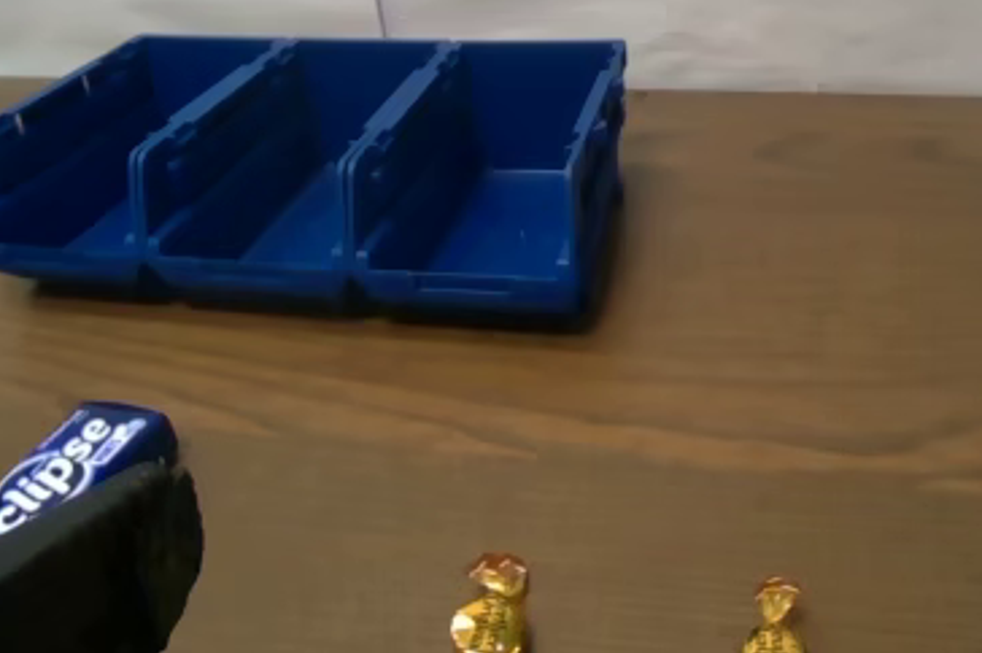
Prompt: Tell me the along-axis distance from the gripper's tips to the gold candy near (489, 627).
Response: roughly 0.10 meters

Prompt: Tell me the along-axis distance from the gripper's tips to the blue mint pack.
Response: roughly 0.16 meters

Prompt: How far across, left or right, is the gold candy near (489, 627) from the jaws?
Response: 0.04 meters left

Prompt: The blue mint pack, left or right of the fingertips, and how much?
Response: 0.18 meters left

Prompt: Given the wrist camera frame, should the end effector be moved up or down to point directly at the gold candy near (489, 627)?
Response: down

